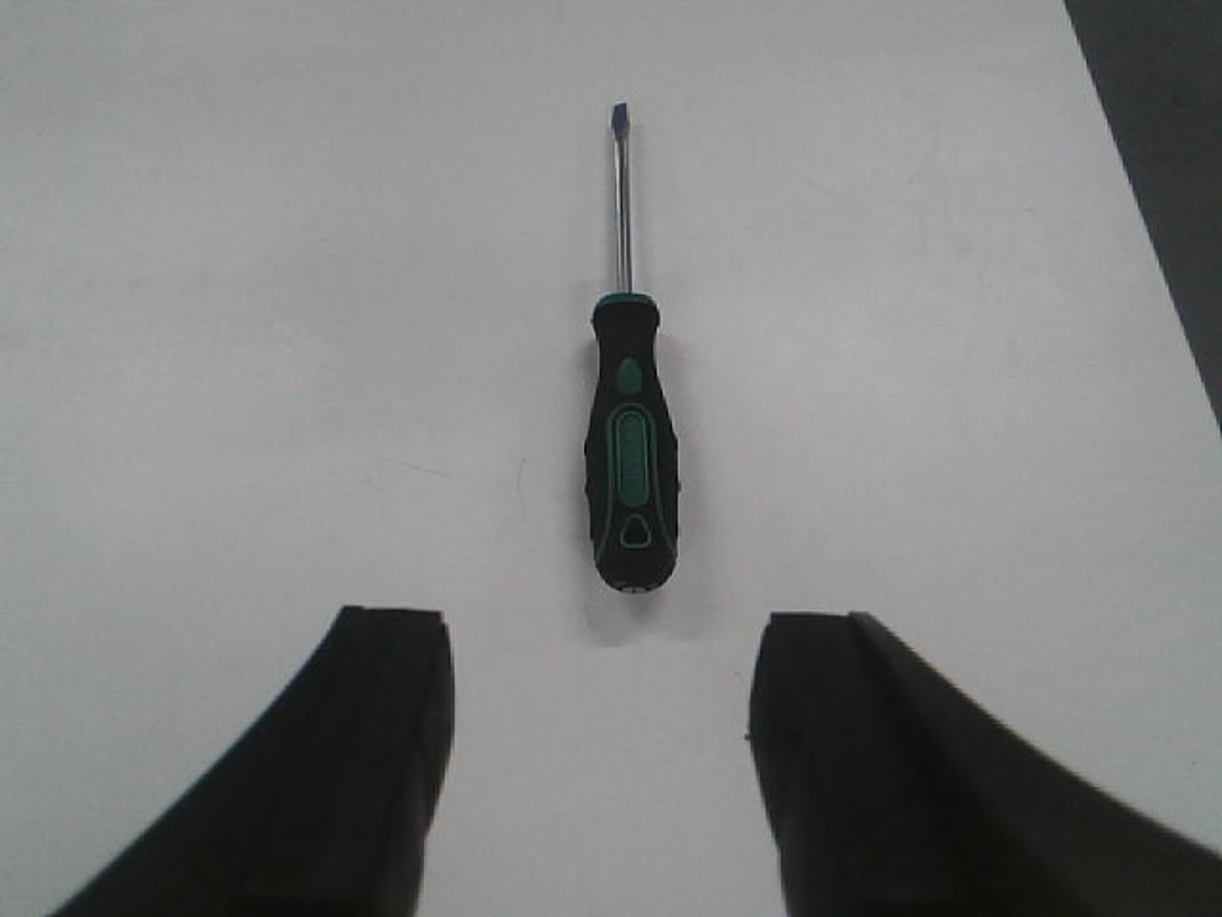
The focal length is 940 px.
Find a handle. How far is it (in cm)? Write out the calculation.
Location: (631, 440)
Endpoints: (624, 292), (637, 590)
Size in pixels = sqrt((637 - 624)^2 + (590 - 292)^2) = 298 px
Physical size: about 10.7 cm
Depth = focal length * physical size / size in pixels = 940 * 10.7 / 298 = 33.8 cm
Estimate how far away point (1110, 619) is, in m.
0.31
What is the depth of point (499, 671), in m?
0.31
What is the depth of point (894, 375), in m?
0.35
